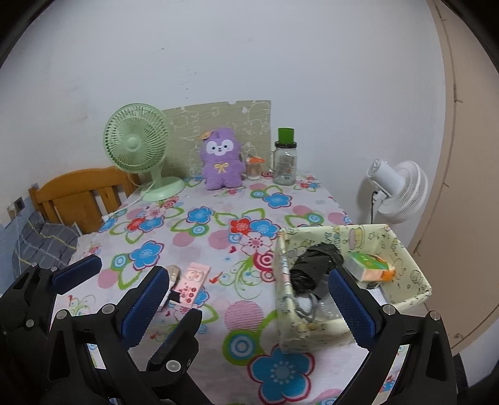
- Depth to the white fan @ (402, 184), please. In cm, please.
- I'd say 58.2 centimeters.
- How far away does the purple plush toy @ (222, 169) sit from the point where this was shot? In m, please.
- About 0.599 meters from the camera.
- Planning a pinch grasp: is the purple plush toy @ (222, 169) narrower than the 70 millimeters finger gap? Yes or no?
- no
